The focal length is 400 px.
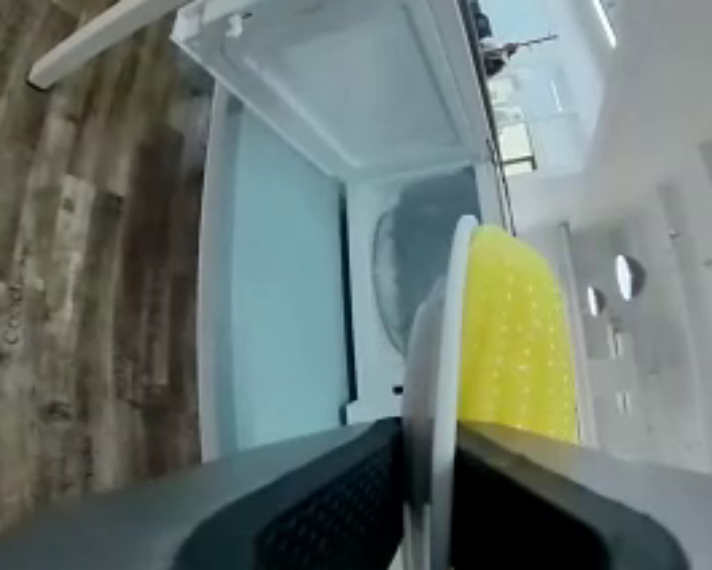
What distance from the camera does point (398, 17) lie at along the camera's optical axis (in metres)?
0.29

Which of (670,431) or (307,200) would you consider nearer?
(307,200)

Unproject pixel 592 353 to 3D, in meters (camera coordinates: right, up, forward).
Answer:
(3.860, -1.227, 6.033)

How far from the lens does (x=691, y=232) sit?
412.4 centimetres

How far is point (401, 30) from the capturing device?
309 millimetres

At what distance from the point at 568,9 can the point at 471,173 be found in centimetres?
512.8

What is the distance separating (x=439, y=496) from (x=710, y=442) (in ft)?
20.34

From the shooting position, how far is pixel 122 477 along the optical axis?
1.00m

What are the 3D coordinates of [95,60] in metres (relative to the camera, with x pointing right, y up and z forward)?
(-0.768, 0.611, 0.984)

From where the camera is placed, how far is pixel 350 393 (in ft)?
1.95

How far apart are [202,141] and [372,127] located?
1.14 metres

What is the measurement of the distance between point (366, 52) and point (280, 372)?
1.121 ft

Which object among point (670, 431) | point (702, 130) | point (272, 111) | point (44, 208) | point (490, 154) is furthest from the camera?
point (670, 431)

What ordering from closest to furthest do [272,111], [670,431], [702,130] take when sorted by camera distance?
[272,111] < [702,130] < [670,431]

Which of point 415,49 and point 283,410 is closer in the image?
point 415,49

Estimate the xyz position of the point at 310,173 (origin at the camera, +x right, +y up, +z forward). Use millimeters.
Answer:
(-67, 156, 562)

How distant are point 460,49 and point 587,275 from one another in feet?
20.79

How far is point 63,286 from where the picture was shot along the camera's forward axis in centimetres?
91.7

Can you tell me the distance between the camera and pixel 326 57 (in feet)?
1.14

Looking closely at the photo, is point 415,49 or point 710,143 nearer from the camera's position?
point 415,49

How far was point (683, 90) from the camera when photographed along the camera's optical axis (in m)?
2.75

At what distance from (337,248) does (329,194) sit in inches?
3.25

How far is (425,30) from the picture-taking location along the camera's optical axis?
0.31m
